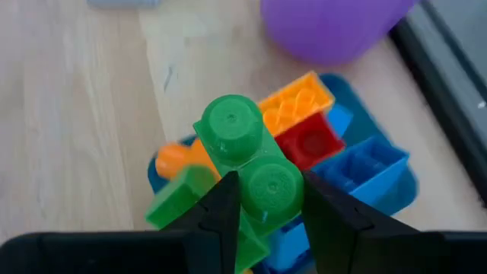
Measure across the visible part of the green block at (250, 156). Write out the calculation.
True size ≈ 5.7 cm
Endpoints: (216, 99), (288, 220)
Apparent size = √((288 - 216)² + (220 - 99)²) = 141 px
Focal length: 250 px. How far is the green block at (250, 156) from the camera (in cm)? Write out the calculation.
Distance = focal length · true size / apparent size = 250 · 5.7 / 141 = 10.1 cm
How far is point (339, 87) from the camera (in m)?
0.228
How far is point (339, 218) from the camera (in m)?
0.066
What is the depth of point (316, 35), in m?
0.233
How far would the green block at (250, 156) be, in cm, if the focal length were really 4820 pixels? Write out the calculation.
Distance = focal length · true size / apparent size = 4820 · 5.7 / 141 = 194.9 cm
